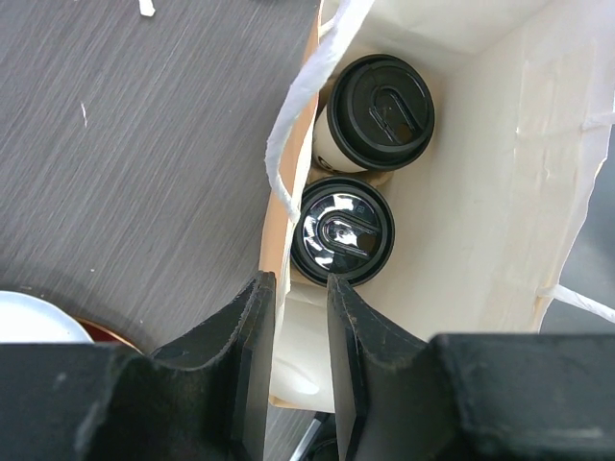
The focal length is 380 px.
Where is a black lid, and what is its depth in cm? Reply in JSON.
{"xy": [381, 115], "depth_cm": 27.8}
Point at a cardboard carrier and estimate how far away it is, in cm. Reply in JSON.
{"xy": [490, 206], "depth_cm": 22.9}
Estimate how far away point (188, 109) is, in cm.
39.1
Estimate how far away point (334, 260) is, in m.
0.290
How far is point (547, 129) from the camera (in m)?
0.198
